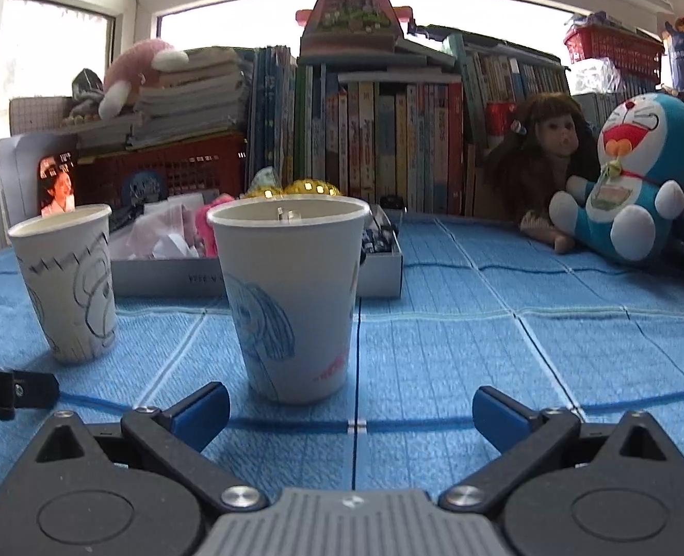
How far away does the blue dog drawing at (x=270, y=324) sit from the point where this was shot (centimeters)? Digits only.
16.3
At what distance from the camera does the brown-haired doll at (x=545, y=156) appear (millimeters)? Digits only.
483
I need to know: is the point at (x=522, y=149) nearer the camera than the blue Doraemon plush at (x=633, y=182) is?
No.
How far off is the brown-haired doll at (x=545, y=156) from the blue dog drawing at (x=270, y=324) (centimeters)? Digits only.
49.8
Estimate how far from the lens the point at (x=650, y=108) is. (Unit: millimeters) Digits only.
315
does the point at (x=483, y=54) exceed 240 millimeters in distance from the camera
Yes.
